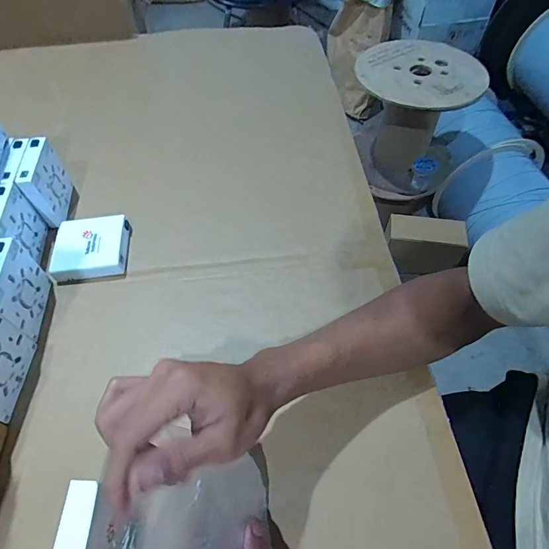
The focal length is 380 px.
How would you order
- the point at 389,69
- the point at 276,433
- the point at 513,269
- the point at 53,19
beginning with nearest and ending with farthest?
the point at 513,269
the point at 276,433
the point at 53,19
the point at 389,69

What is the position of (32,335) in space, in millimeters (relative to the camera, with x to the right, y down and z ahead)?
(-272, 69, 431)

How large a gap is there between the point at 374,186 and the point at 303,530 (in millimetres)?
991

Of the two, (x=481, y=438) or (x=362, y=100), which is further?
(x=362, y=100)

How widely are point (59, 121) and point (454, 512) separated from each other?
30.08 inches

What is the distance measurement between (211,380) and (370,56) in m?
1.099

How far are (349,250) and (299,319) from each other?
0.387 feet

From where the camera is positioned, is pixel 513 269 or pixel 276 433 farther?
pixel 276 433

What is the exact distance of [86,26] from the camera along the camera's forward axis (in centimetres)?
84.1

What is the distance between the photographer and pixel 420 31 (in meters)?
1.570

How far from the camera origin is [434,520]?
33.2cm

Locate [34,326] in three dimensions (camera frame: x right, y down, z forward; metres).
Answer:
(-0.274, 0.059, 0.435)

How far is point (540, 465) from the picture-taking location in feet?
1.248

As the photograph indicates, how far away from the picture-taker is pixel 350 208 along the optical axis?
546 millimetres

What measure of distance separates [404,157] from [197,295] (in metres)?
0.969

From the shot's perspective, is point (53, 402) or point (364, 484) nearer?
point (364, 484)

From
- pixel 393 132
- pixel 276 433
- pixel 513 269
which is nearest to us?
pixel 513 269

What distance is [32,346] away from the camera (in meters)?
0.424

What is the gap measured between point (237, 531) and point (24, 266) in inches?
13.95

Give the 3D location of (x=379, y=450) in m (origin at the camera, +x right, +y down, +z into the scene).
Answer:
(0.100, 0.168, 0.365)

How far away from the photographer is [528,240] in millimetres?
322

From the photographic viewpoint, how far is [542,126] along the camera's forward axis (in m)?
1.734

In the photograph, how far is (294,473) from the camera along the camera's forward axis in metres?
0.354
